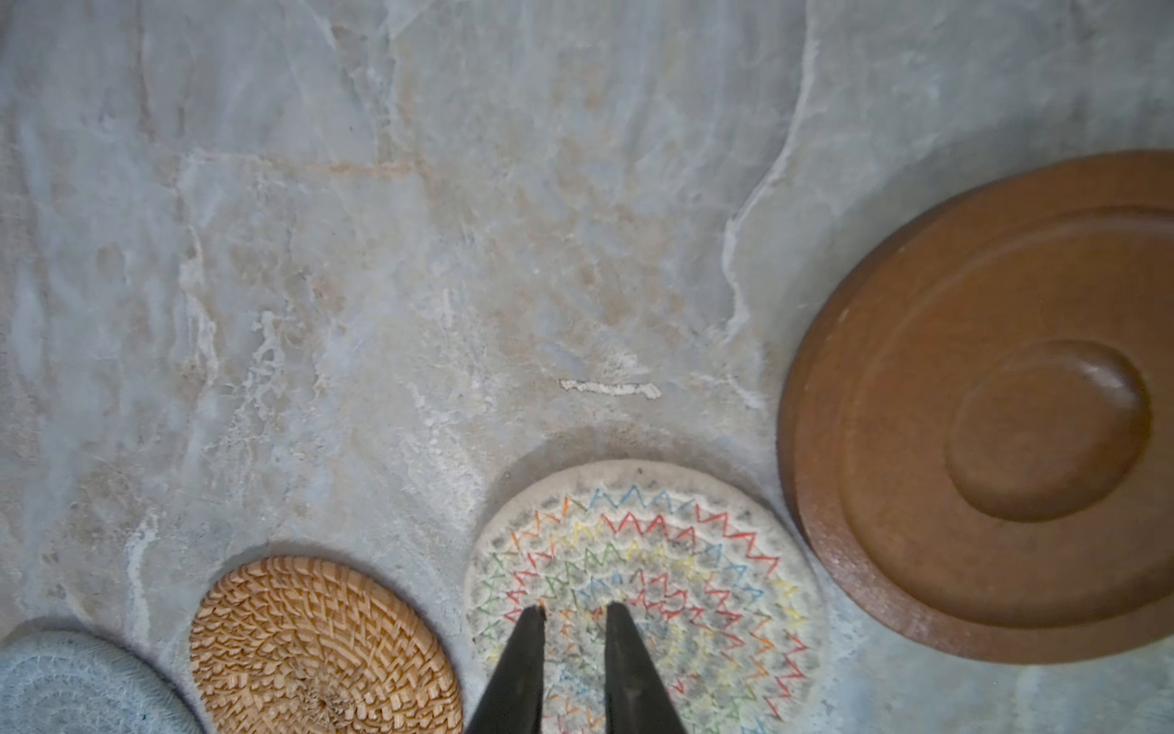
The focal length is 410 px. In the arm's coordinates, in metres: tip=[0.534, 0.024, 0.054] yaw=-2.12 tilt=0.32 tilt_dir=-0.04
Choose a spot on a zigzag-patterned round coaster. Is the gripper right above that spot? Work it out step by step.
Zigzag-patterned round coaster: at (647, 584)
Going straight down, the gripper lands at: (585, 559)
Error right in the picture ≈ 0.018 m
Error up in the picture ≈ -0.007 m
Picture right, in the arm's axes = (cos(yaw), sin(yaw)) = (cos(-2.12), sin(-2.12)) = (-0.522, -0.853)
Picture up, in the arm's axes = (-sin(yaw), cos(yaw)) = (0.853, -0.522)
Move = error right × picture right + error up × picture up = 0.018 × (-0.522, -0.853) + (-0.007) × (0.853, -0.522) = (-0.015, -0.012) m
Goal = tip + move = (0.534, 0.024) + (-0.015, -0.012) = (0.519, 0.012) m
Length of the move = √((-0.015)² + (-0.012)²) = 0.019 m
Lined up (within 0.02 m)? 0.019 < 0.02, so yes
